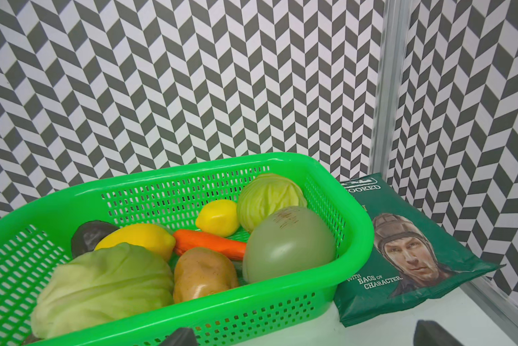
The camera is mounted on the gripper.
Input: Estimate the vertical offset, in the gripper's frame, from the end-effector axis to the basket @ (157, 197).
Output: 5.4cm down.
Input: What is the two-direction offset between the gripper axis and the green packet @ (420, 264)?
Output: 15.0cm to the right, 8.6cm down.
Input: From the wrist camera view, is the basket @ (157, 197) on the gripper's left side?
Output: Yes.
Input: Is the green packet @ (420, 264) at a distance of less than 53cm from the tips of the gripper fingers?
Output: Yes.
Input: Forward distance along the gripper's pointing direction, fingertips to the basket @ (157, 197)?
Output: About 23.5cm.
